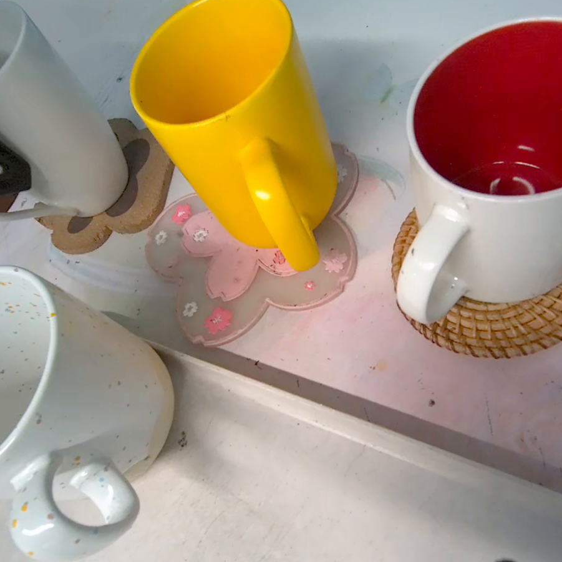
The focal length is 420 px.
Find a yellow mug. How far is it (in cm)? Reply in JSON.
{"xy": [225, 120], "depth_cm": 17.8}
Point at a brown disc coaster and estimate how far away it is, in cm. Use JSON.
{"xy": [79, 232], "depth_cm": 32.1}
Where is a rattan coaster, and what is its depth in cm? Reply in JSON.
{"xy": [499, 331], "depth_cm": 21.6}
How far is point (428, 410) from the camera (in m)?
0.215
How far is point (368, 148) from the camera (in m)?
0.285
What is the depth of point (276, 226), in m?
0.190
